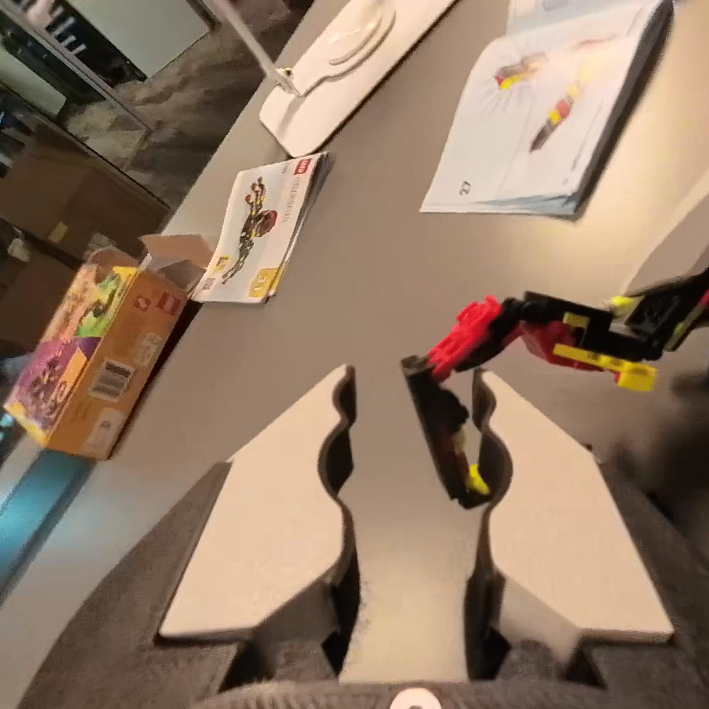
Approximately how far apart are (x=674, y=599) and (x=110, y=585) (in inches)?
3.42

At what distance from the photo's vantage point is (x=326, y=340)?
0.294 m

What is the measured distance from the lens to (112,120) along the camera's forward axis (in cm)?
468.5

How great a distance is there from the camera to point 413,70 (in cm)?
37.9

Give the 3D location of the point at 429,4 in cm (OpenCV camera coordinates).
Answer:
(6.7, -27.8, 40.2)

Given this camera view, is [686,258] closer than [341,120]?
Yes

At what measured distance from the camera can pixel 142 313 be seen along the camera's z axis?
0.403 metres

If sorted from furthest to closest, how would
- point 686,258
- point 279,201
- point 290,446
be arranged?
point 279,201 → point 686,258 → point 290,446

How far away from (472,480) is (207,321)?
31.1 cm

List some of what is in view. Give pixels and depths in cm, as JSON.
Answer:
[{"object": "closed booklet", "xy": [259, 233], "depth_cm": 40.3}, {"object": "grey table", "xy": [293, 335], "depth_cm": 31.8}, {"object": "orange lego box", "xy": [94, 364], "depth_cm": 38.5}, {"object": "open instruction book", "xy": [549, 119], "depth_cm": 24.8}, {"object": "black plate", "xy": [435, 432], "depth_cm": 13.6}]

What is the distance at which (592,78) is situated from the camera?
0.237m

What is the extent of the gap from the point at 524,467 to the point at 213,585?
0.061m

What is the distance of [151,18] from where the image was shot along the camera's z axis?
392.8cm

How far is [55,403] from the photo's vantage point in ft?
1.259

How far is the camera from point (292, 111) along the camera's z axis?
1.564 ft

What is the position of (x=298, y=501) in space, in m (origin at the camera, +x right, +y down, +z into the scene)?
(-0.010, 0.029, 0.083)

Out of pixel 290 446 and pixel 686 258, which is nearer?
pixel 290 446

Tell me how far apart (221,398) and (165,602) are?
0.915 feet
